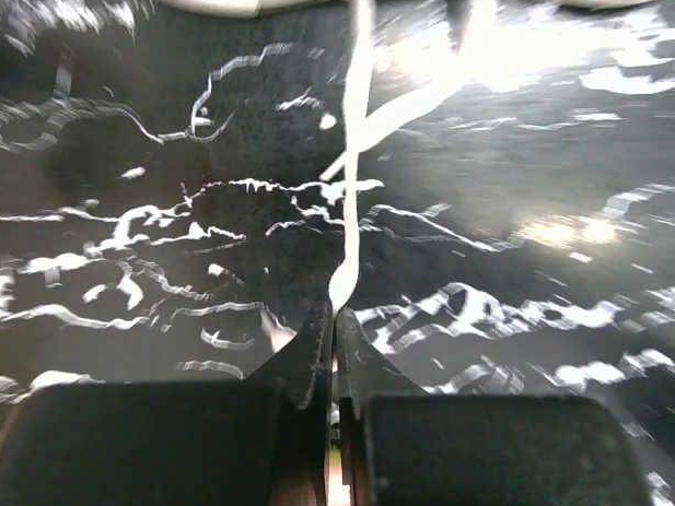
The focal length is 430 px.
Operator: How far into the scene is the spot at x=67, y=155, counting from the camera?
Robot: 0.204 m from the camera.
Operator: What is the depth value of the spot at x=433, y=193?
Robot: Approximately 0.195 m.
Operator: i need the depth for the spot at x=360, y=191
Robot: About 0.197 m.
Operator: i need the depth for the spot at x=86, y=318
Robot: That's 0.229 m.
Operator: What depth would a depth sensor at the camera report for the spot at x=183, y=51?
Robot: Its depth is about 0.186 m.
